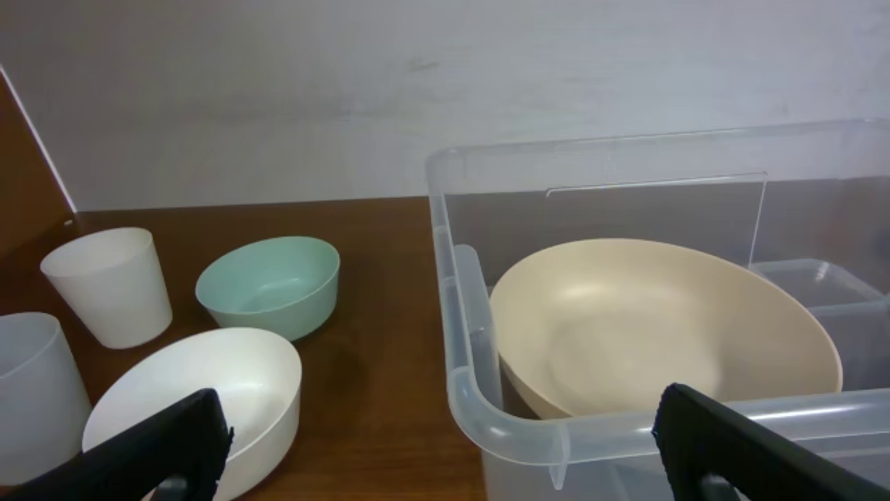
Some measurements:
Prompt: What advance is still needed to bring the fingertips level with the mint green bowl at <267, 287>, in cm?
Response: 30.1 centimetres.

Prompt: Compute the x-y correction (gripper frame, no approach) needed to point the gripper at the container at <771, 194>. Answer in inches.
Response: Right: 11.0 inches and down: 2.1 inches.

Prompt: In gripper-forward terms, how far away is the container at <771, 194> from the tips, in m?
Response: 0.300 metres.

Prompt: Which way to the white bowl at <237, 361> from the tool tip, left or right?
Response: Left.

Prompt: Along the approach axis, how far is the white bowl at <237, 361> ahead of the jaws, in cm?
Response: 17.8 centimetres.

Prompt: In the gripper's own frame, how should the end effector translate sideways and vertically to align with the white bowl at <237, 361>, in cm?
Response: Left: 14.7 centimetres and down: 13.5 centimetres.

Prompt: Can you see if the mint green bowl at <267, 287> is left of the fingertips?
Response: Yes.

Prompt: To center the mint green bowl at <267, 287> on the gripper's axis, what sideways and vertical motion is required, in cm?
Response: Left: 17.2 centimetres and down: 14.8 centimetres.

